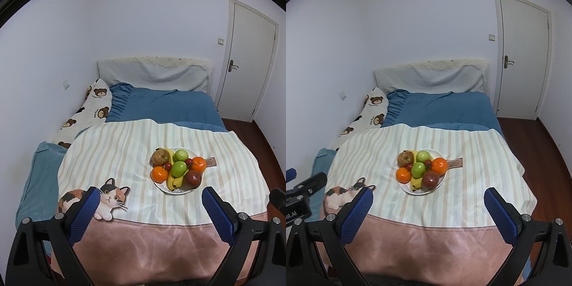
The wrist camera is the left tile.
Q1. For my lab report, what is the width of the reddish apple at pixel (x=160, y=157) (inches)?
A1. Maybe 2.8 in.

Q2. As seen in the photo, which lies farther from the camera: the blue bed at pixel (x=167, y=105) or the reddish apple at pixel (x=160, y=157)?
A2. Probably the blue bed.

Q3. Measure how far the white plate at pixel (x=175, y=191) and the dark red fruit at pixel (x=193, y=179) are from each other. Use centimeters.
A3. My estimate is 8.5 cm.

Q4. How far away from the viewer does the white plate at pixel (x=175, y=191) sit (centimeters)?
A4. It's about 46.0 cm away.

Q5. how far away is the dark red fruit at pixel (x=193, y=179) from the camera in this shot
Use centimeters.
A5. Around 41.3 cm.

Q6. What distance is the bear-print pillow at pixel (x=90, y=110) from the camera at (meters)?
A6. Around 1.194 m.

